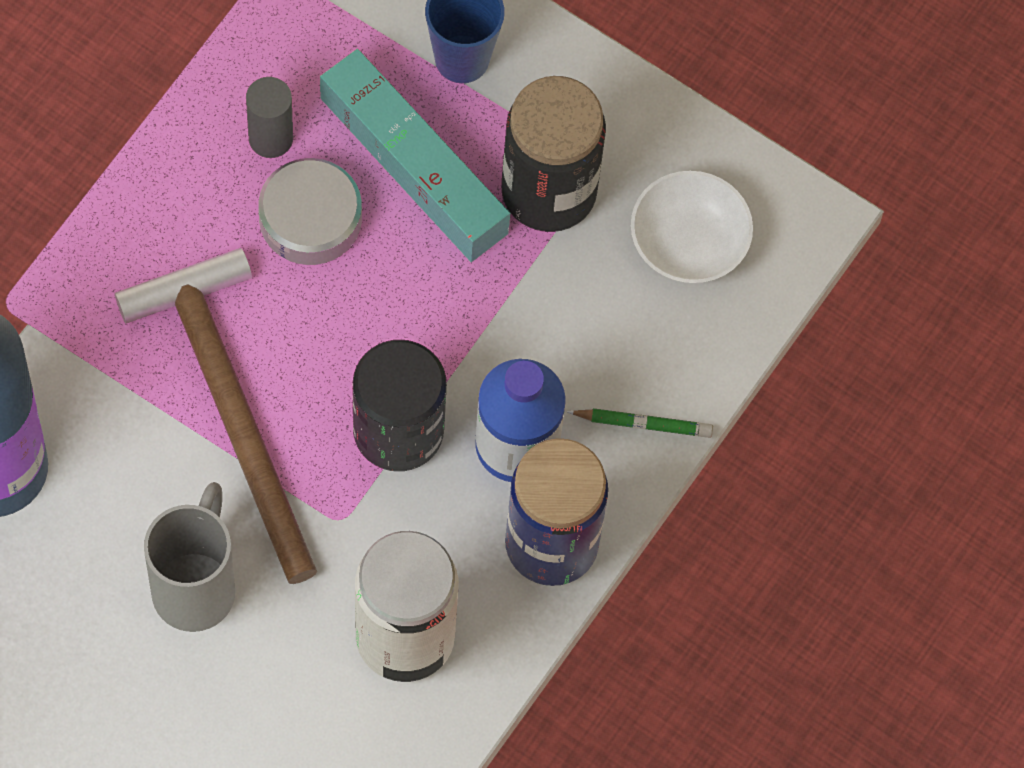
* **the can at x=399, y=405 measured width:** 0.07 m.
* **the bottle at x=517, y=413 width estimate:** 0.07 m.
